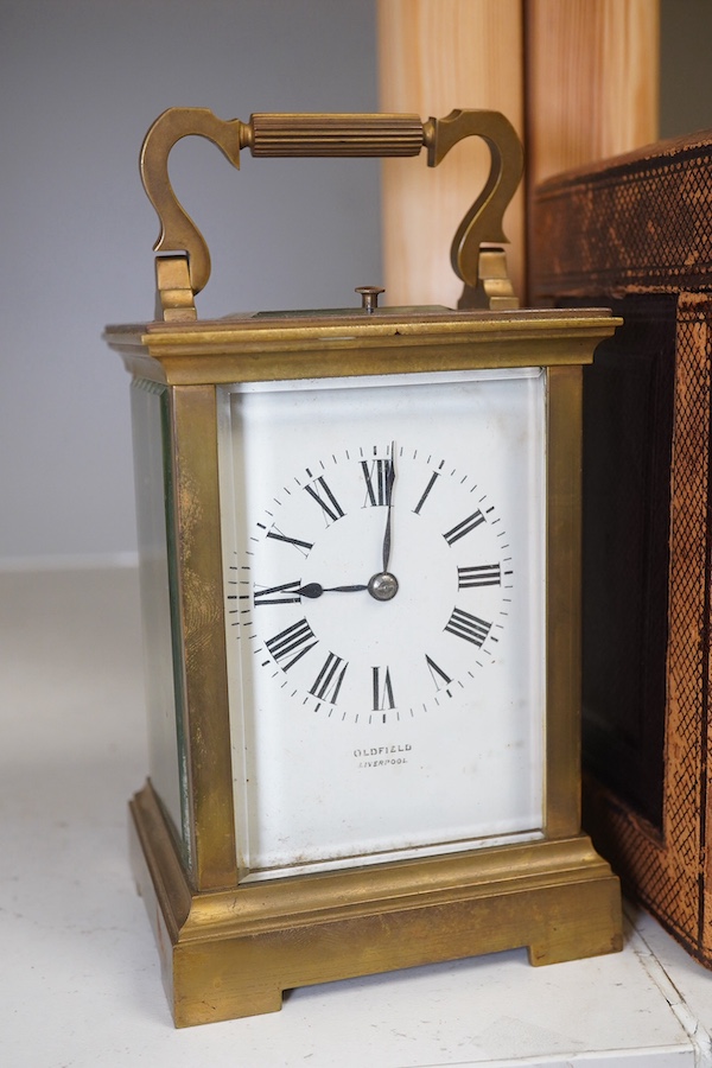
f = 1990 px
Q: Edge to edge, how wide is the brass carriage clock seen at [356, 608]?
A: 8.8 centimetres.
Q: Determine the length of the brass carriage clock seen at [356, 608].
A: 17.4 centimetres.
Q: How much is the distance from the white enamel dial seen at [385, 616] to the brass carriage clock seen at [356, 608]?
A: 0.6 centimetres.
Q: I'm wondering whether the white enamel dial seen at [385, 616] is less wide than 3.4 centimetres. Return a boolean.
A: False
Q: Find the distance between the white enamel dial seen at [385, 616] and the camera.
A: 40.5 centimetres.
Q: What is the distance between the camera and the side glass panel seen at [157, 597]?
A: 42.8 centimetres.
